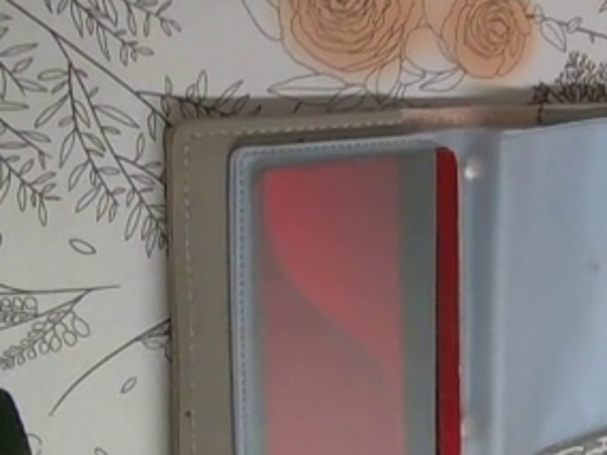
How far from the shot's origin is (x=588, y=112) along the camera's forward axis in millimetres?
224

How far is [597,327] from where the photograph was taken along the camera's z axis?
23.3 cm

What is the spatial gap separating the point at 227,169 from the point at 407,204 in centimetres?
4.5

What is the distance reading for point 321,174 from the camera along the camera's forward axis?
19.4 centimetres

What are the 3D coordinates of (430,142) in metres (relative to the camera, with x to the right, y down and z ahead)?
(0.032, -0.021, 0.206)

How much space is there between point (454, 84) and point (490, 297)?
0.058 meters

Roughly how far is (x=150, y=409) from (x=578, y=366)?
117mm

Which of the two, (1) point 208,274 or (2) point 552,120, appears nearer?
(1) point 208,274

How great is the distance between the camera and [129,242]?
0.189m

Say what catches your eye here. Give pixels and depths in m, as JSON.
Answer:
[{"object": "red card", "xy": [351, 342], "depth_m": 0.206}, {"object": "light blue card", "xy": [580, 289], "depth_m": 0.227}, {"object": "card holder", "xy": [201, 330], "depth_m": 0.194}]

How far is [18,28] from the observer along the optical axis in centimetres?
17.0

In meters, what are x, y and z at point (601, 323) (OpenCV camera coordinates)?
(0.085, 0.028, 0.233)

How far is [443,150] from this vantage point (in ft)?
0.674

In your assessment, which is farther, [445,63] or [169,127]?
[445,63]

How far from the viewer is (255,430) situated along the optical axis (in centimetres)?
20.1

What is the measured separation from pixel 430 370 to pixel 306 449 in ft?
0.120

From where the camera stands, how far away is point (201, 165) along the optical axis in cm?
18.7
